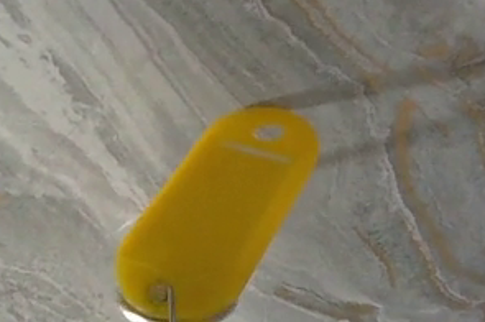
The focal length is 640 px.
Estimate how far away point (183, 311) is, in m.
0.102
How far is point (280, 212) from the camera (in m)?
0.117
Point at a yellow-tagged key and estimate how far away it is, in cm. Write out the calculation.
Position in the image: (201, 237)
Edges: (166, 183), (268, 243)
Apparent size = sqrt((268 - 166)^2 + (243 - 183)^2) = 118 px
True size ≈ 2.1 cm
Distance = focal length * true size / apparent size = 640 * 2.1 / 118 = 11.4 cm
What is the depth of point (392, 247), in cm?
13.7
